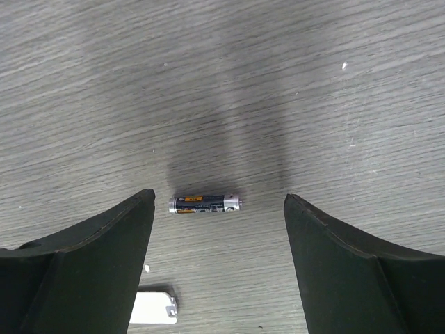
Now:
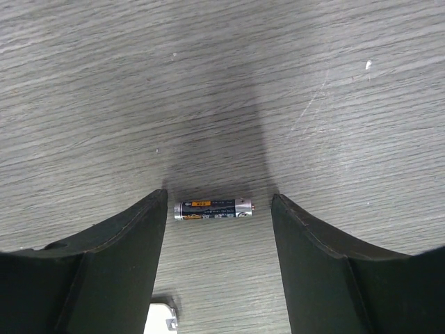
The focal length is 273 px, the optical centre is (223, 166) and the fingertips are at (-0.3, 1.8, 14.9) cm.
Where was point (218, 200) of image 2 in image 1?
[209, 196]
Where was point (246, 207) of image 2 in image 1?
[233, 202]
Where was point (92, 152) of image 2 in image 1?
[98, 153]
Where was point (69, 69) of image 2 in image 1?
[77, 81]
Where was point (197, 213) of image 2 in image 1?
[190, 208]
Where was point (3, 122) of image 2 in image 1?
[25, 128]
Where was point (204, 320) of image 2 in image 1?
[203, 309]
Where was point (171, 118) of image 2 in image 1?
[164, 121]
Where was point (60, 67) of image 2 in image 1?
[70, 79]
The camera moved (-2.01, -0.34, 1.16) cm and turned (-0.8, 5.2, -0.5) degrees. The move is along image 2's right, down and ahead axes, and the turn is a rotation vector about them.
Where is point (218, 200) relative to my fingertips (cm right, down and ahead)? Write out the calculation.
In image 1: (209, 196)
Lens distortion: small
With the camera's turn undone = (209, 196) rotated by (0.8, -5.2, 0.5) degrees = (184, 192)
Disparity in x = 184 − 218 = -34 px
Pixels from centre = 184 − 223 = -39 px
Depth = (focal length × move right − pixels from centre × move ahead) ÷ disparity = (273 × (-2.01) − (-39) × 1.16) ÷ (-34) = (-548.73 − (-45.24)) ÷ (-34) = -503.49 ÷ (-34) = 14.8 cm
Right of the camera = (x − centre x) × depth ÷ focal length = (218 − 223) × 14.8 ÷ 273 = -0.3 cm
Down from the camera = (y − centre y) × depth ÷ focal length = (200 − 166) × 14.8 ÷ 273 = 1.8 cm
From the fingertips = (right, down, depth) − fingertips = (-0.3, 1.8, 14.8) − (-0.3, 1.8, 14.9) = (0.0, 0.0, -0.1) cm
Between the fingers? yes
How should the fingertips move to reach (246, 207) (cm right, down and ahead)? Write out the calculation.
In image 1: (233, 202)
Lens distortion: small
With the camera's turn undone = (233, 202) rotated by (0.8, -5.2, 0.5) degrees = (208, 198)
Disparity in x = 208 − 246 = -38 px
Pixels from centre = 208 − 223 = -15 px
Depth = (focal length × move right − pixels from centre × move ahead) ÷ disparity = (273 × (-2.01) − (-15) × 1.16) ÷ (-38) = (-548.73 − (-17.4)) ÷ (-38) = -531.33 ÷ (-38) = 14.0 cm
Right of the camera = (x − centre x) × depth ÷ focal length = (246 − 223) × 14.0 ÷ 273 = 1.2 cm
Down from the camera = (y − centre y) × depth ÷ focal length = (207 − 166) × 14.0 ÷ 273 = 2.1 cm
From the fingertips = (right, down, depth) − fingertips = (1.2, 2.1, 14.0) − (-0.3, 1.8, 14.9) = (1.5, 0.3, -0.9) cm
Between the fingers? yes
